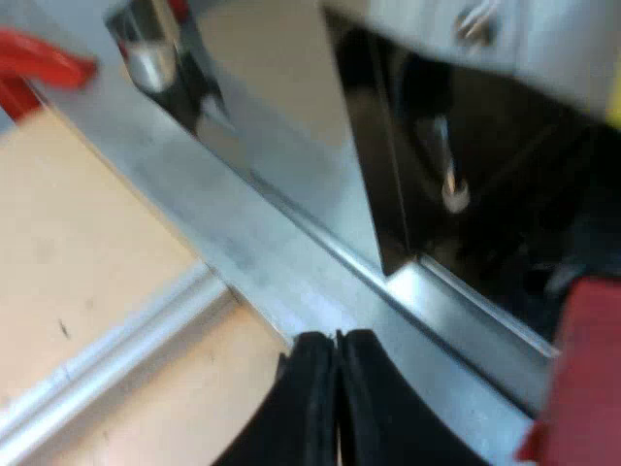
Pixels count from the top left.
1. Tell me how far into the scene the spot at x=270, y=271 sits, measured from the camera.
Maybe 12.4 in.
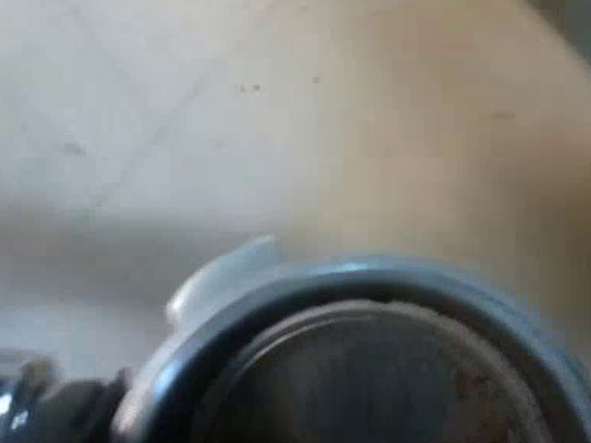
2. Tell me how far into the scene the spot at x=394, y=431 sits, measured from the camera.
Maybe 4.6 in.
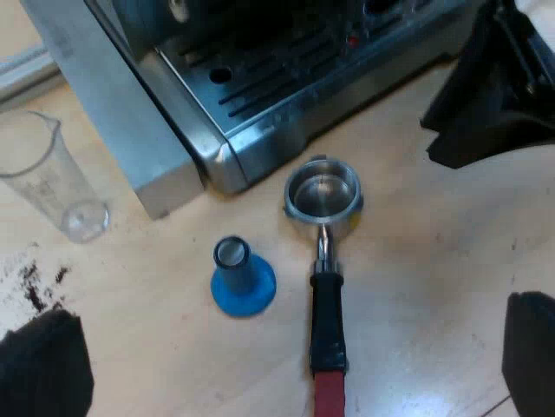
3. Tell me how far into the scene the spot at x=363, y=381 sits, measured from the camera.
Maybe 14.8 in.
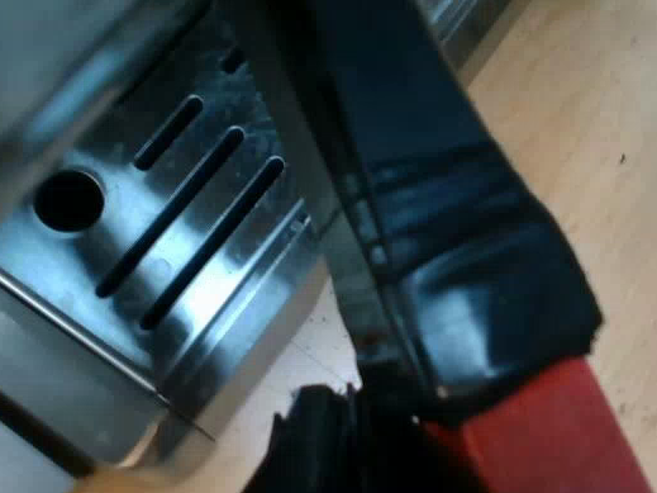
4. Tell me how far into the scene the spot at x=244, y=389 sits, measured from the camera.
Maybe 9.6 in.
